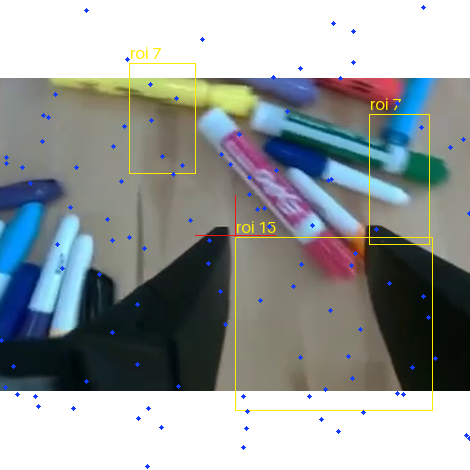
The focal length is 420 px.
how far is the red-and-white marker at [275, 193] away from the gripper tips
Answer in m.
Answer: 0.124
